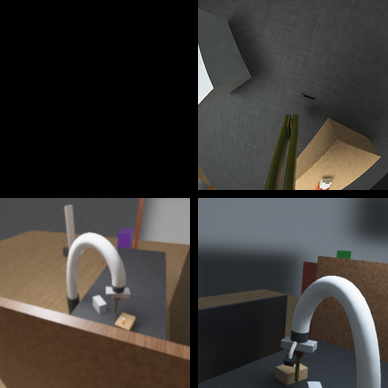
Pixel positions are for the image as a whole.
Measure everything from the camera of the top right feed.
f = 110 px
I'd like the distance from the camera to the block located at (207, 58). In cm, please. ~6.9 cm
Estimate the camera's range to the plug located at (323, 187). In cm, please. ~9.5 cm
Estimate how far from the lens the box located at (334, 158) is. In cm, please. ~9.4 cm
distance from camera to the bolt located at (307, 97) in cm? ~12.6 cm
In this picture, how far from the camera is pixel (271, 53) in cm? ~12.1 cm
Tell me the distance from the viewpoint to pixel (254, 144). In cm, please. ~15.9 cm
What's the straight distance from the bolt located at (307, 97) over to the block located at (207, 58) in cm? ~11.0 cm
